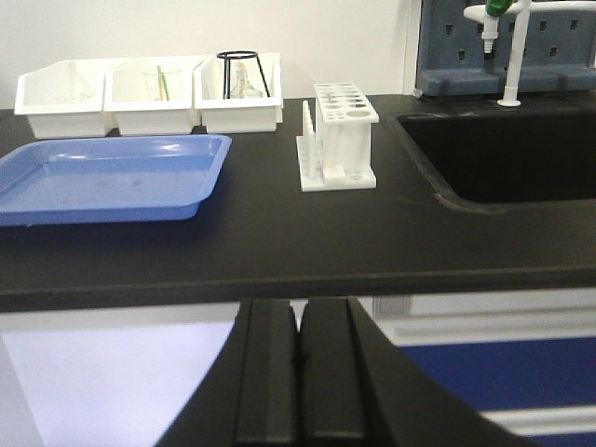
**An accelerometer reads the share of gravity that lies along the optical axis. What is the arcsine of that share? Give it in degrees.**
29

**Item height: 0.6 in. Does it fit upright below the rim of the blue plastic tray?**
Yes.

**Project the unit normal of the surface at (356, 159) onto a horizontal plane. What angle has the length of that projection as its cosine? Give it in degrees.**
6

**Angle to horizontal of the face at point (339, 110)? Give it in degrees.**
2

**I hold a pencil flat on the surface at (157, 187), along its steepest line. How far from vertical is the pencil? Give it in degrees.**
90

